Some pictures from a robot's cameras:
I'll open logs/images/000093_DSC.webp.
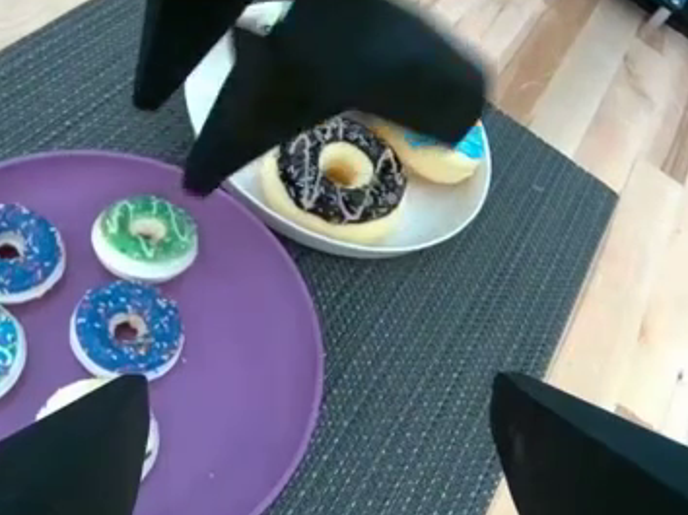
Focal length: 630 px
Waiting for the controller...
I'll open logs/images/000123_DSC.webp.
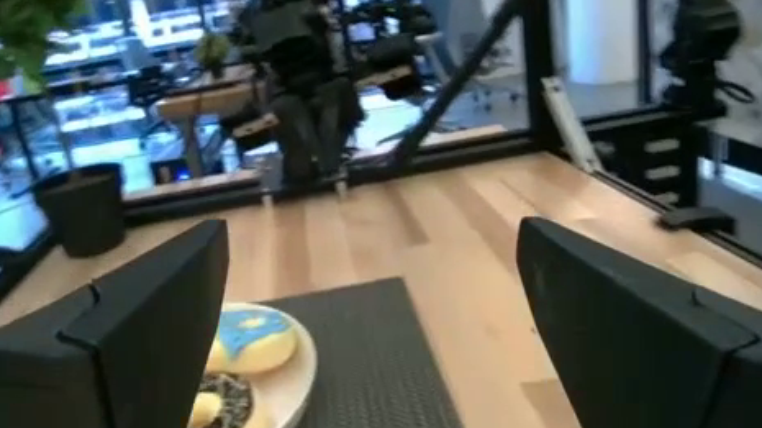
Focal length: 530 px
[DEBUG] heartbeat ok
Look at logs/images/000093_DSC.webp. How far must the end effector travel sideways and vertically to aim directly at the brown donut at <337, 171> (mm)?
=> Adjust 26 mm to the right and 2 mm up.
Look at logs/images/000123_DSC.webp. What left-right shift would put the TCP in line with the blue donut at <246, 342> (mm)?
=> 68 mm to the left, more or less.
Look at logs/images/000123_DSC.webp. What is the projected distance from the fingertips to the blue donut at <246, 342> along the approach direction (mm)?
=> Roughly 206 mm ahead of the tips.
